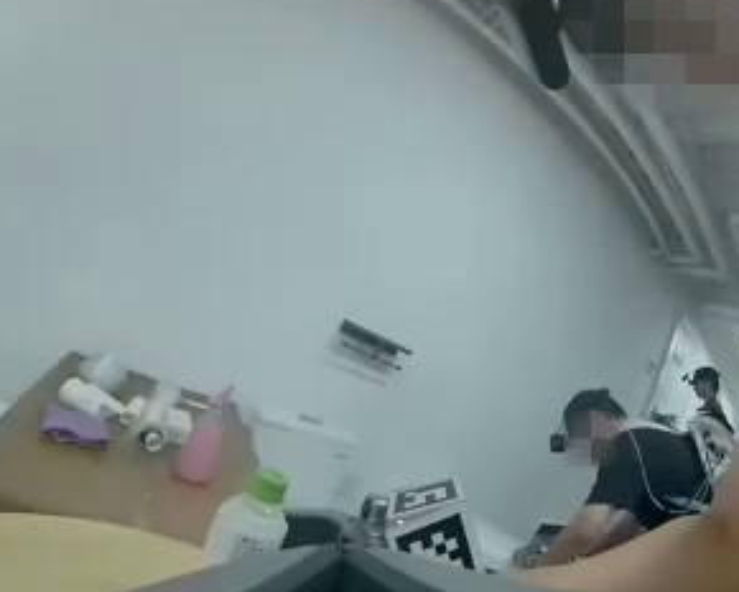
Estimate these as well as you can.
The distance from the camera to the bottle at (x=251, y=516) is 25.5 centimetres.
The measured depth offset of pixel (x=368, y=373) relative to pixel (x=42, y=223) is 54.0 centimetres.
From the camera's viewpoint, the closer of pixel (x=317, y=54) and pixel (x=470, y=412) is pixel (x=317, y=54).
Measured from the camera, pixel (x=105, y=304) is 98.0 centimetres away.
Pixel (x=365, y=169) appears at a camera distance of 132.4 centimetres.
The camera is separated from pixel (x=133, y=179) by 98.7 centimetres.
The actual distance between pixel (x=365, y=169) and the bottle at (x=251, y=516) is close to 123.0 centimetres.
